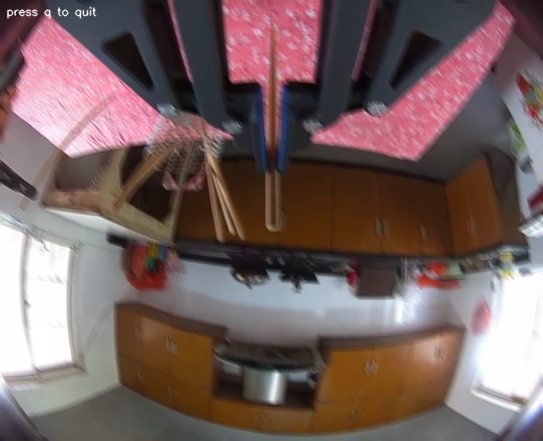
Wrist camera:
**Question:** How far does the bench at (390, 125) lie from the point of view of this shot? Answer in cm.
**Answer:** 34 centimetres

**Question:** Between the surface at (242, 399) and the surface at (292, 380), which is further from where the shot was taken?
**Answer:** the surface at (292, 380)

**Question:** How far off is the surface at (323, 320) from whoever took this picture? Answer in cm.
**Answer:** 175 centimetres

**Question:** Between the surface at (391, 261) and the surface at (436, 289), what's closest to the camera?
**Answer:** the surface at (391, 261)

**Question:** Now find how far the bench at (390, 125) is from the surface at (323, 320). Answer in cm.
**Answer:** 181 centimetres

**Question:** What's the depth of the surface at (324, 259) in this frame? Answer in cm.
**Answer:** 148 centimetres

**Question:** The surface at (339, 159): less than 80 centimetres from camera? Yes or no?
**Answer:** no

